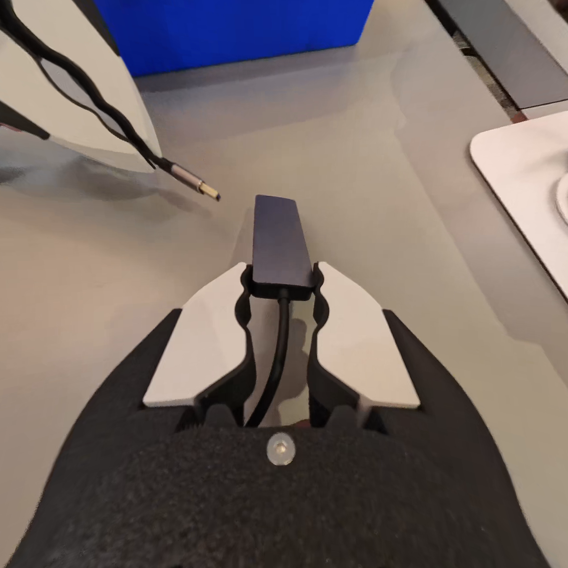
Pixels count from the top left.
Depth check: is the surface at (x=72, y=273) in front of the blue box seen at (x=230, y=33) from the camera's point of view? Yes
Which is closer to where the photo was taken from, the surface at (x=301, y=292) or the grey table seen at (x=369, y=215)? The surface at (x=301, y=292)
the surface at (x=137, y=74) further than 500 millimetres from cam No
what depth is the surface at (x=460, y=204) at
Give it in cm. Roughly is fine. Roughly 22 centimetres
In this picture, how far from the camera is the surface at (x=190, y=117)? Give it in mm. Roughly 228 millimetres
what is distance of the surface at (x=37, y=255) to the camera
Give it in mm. Roughly 180 millimetres
